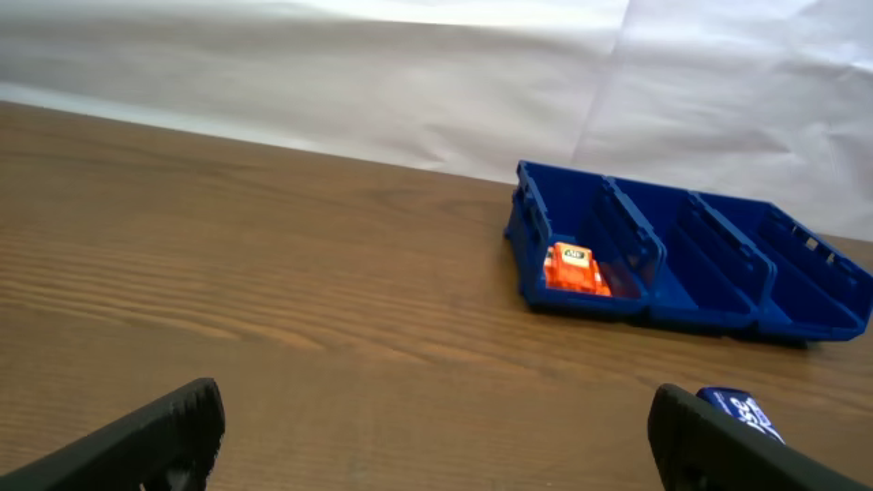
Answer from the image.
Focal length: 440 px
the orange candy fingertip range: 0.335 m
